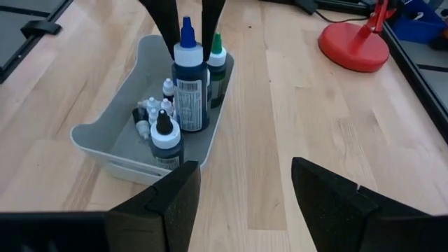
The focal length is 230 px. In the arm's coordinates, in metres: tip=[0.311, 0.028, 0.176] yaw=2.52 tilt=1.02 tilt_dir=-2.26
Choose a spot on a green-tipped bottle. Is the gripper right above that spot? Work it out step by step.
Green-tipped bottle: pixel (218, 59)
Where the gripper would land: (219, 241)
Gap right in the image ≈ -0.011 m
Gap up in the image ≈ 0.187 m
Image right, in the arm's axes = (cos(yaw), sin(yaw)) = (cos(2.52), sin(2.52)) = (-0.813, 0.582)
Image up, in the arm's axes = (-sin(yaw), cos(yaw)) = (-0.582, -0.813)
Move = gap right × image right + gap up × image up = -0.011 × (-0.813, 0.582) + 0.187 × (-0.582, -0.813) = (-0.100, -0.158) m
New position = tip + move = (0.311, 0.028) + (-0.100, -0.158) = (0.211, -0.130) m
Length of the move = √((-0.100)² + (-0.158)²) = 0.187 m
Lined up (within 0.02 m)? 0.187 ≥ 0.02, so no
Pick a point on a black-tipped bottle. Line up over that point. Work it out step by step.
Black-tipped bottle: pixel (166, 143)
Where the gripper would land: (219, 241)
Gap right in the image ≈ -0.056 m
Gap up in the image ≈ 0.063 m
Image right, in the arm's axes = (cos(yaw), sin(yaw)) = (cos(2.52), sin(2.52)) = (-0.813, 0.582)
Image up, in the arm's axes = (-sin(yaw), cos(yaw)) = (-0.582, -0.813)
Move = gap right × image right + gap up × image up = -0.056 × (-0.813, 0.582) + 0.063 × (-0.582, -0.813) = (0.009, -0.084) m
New position = tip + move = (0.311, 0.028) + (0.009, -0.084) = (0.320, -0.056) m
Length of the move = √(0.009² + (-0.084)²) = 0.084 m
Lined up before moving (within 0.02 m)? 0.084 ≥ 0.02, so no
